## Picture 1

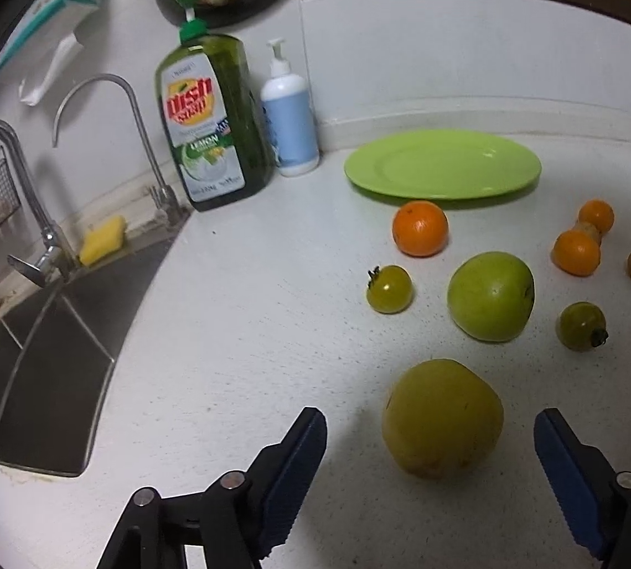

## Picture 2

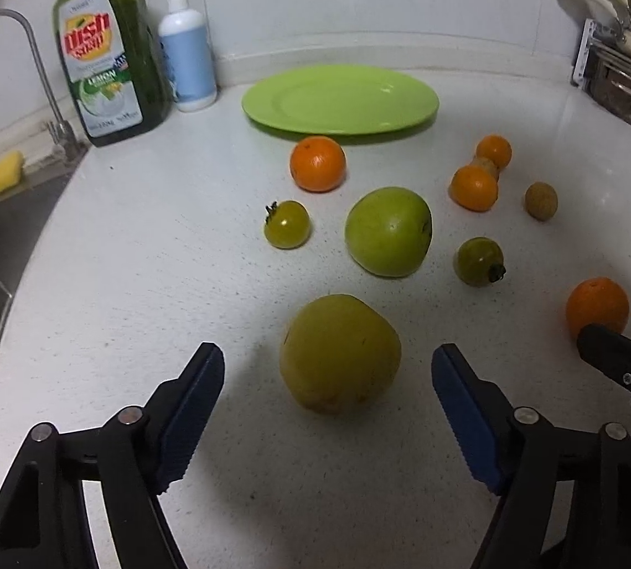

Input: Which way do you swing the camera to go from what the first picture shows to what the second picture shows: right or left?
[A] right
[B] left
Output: [A] right
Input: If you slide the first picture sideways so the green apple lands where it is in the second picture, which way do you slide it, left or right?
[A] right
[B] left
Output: [B] left
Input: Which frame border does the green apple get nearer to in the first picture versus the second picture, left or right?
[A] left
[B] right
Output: [B] right
